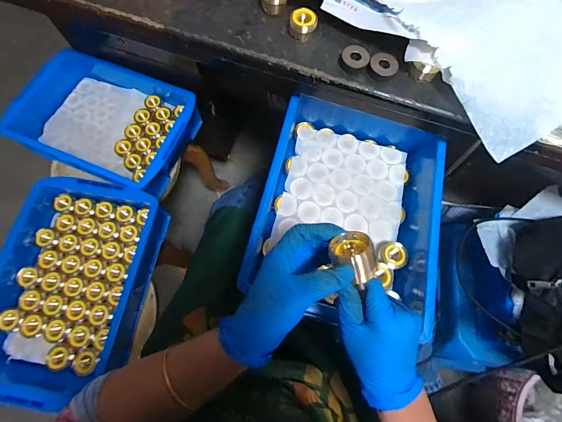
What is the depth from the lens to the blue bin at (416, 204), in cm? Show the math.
Edge pixels: (303, 94), (245, 291)
True size across the line of sight ≈ 33.7 cm
Apparent size = √((303 − 245)² + (291 − 94)²) = 205 px
Focal length ≈ 320 px
Depth = focal length × true size ÷ apparent size = 320 × 33.7 ÷ 205 = 52.6 cm
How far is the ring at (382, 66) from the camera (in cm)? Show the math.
Edge pixels: (369, 64), (398, 64)
True size across the line of sight ≈ 4.2 cm
Apparent size = 398 − 369 = 29 px
Depth = focal length × true size ÷ apparent size = 320 × 4.2 ÷ 29 = 46.3 cm
